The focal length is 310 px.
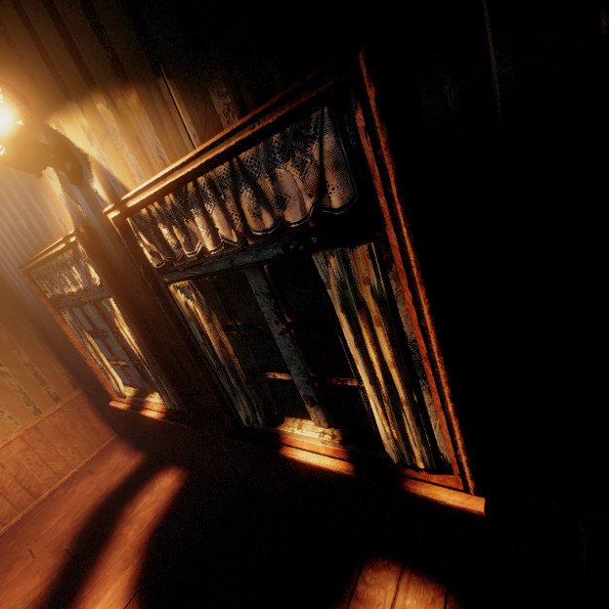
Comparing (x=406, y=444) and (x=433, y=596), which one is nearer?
(x=406, y=444)

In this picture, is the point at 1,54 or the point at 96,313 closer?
the point at 1,54

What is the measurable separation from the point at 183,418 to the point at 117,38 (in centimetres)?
243

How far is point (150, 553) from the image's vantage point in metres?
2.56

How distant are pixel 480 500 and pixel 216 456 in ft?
7.15

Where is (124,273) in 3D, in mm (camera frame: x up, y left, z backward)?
(209, 1190, -2063)

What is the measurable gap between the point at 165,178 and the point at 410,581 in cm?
247

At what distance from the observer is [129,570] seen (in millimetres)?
2493

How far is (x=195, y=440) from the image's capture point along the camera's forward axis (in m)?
2.84

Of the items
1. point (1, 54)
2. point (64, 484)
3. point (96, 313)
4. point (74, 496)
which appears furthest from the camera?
point (64, 484)

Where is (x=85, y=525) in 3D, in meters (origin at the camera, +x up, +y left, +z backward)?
(-2.19, 2.17, -3.12)

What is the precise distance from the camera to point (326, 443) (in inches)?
68.2

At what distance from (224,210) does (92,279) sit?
1510 mm

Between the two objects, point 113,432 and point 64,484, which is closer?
point 64,484

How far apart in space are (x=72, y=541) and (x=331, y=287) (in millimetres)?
3738

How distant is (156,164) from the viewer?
1.41 metres

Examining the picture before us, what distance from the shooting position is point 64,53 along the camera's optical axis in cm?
136

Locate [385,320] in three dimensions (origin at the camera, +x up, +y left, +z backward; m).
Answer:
(-0.06, -0.29, -1.13)

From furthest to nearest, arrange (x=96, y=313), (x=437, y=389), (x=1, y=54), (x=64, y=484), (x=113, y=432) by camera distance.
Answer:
(x=113, y=432) > (x=64, y=484) > (x=96, y=313) > (x=1, y=54) > (x=437, y=389)

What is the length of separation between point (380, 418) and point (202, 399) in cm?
154

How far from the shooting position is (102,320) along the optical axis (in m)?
2.70

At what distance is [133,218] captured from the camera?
62.9 inches

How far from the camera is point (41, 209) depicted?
223 centimetres
